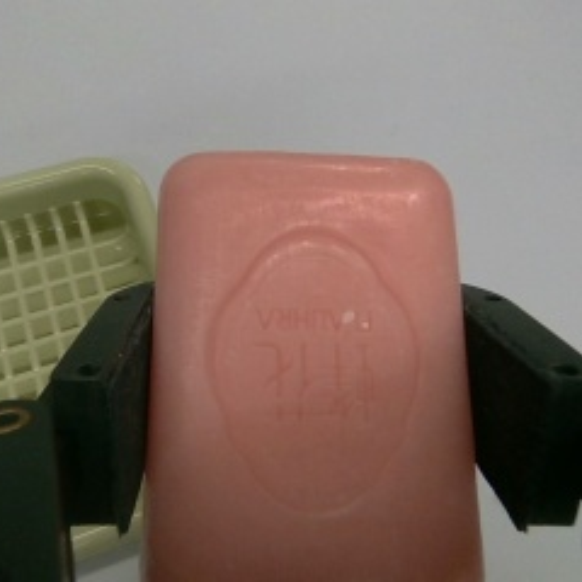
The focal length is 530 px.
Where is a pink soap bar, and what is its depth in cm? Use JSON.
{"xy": [311, 461], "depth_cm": 7.7}
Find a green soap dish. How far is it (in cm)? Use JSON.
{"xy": [18, 248], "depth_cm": 18.3}
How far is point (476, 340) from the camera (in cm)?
8.4
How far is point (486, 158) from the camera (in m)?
0.231
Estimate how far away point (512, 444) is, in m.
0.076
